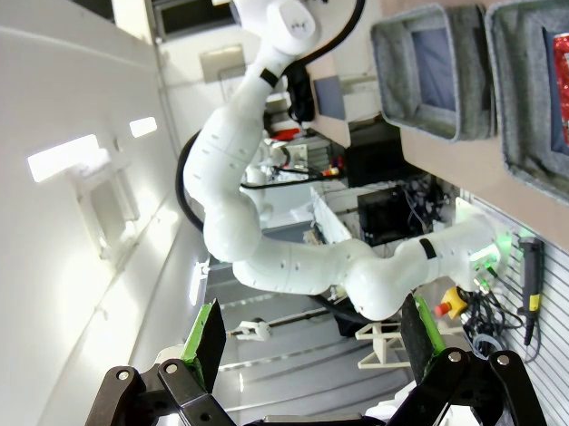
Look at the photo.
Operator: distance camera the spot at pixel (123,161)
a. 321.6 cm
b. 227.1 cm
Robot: a.
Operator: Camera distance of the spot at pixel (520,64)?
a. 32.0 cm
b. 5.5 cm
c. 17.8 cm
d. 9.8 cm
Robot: a.
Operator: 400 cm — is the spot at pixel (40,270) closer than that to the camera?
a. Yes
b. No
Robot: a.
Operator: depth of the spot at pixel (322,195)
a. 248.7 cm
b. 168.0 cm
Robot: a.
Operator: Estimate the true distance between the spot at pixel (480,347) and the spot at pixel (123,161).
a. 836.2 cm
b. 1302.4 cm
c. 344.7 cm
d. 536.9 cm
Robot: c.
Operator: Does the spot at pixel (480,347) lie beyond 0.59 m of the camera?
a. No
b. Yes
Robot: b.
